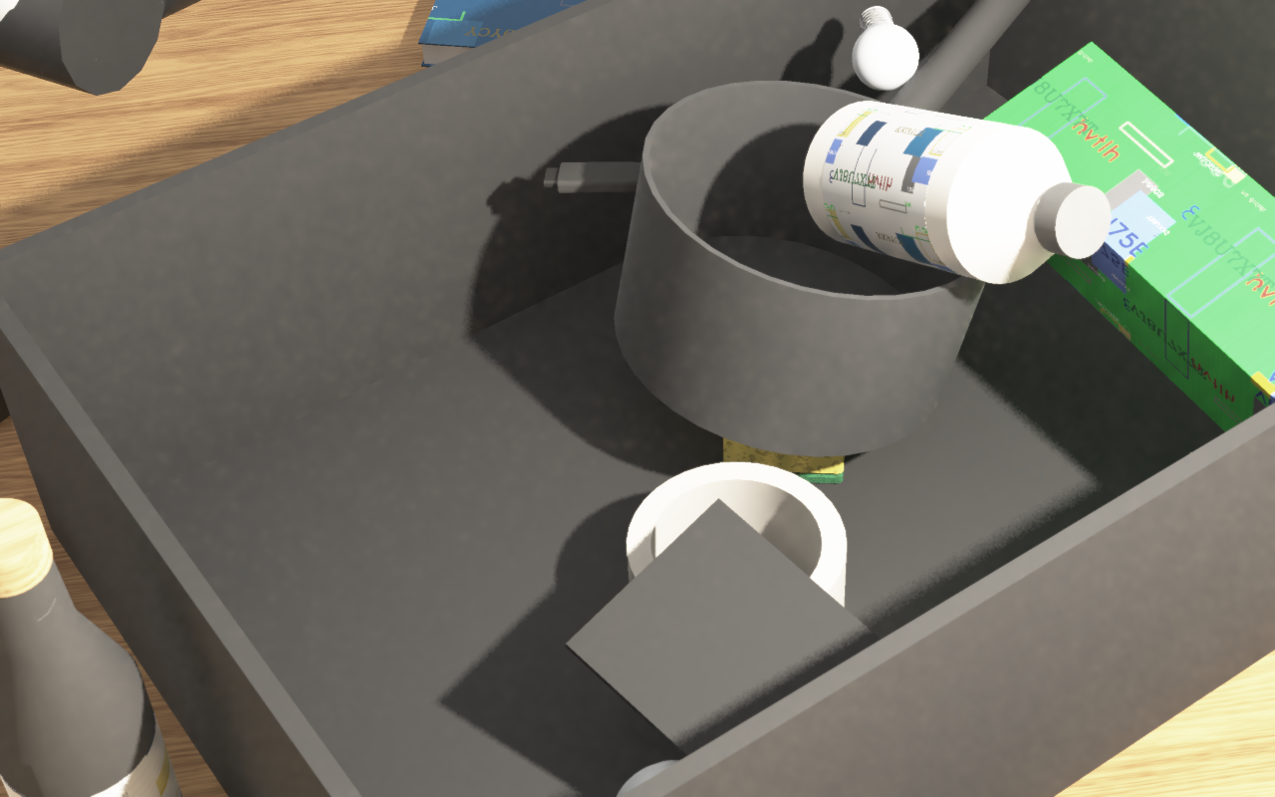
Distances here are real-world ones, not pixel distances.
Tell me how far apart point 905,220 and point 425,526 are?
0.277 metres

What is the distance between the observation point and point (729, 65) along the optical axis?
1.096 m

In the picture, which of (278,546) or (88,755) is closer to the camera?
(88,755)

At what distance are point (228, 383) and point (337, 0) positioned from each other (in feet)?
1.303

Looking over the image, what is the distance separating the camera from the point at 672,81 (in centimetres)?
107.8

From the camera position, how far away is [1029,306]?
1.099m

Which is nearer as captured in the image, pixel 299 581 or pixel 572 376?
pixel 299 581

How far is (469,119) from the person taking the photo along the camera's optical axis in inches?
39.79

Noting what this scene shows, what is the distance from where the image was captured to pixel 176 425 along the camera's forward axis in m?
1.015

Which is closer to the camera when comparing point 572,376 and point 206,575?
point 206,575

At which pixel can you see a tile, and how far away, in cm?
(716, 632), 86.5 cm

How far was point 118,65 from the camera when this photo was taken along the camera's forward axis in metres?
1.029

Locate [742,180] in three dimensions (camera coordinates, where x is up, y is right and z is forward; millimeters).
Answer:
(110, 53, 1055)

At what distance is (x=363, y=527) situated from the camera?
1007mm

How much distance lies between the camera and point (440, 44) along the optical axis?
4.141 ft

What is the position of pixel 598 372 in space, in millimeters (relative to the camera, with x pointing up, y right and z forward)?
(14, -20, 1077)

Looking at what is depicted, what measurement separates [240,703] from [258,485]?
271 millimetres

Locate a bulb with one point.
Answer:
(884, 51)

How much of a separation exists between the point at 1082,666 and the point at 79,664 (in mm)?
383
